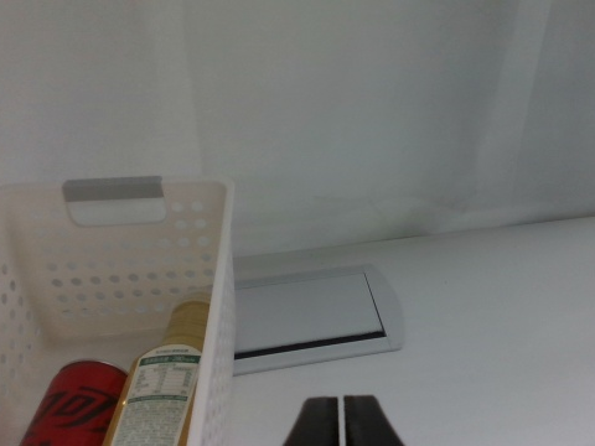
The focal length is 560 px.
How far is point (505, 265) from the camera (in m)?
0.53
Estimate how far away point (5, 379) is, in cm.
38.6
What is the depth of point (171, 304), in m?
0.46
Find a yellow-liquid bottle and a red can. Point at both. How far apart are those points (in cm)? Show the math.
Yellow-liquid bottle: at (150, 421), depth ≈ 31.5 cm
Red can: at (76, 409), depth ≈ 32.9 cm
Difference across the image ≈ 4.9 cm
Depth difference = 32.9 − 31.5 = 1.4 cm
Straight-line distance = √(difference across the image² + depth difference²) = √(4.9² + 1.4²) = 5.1 cm
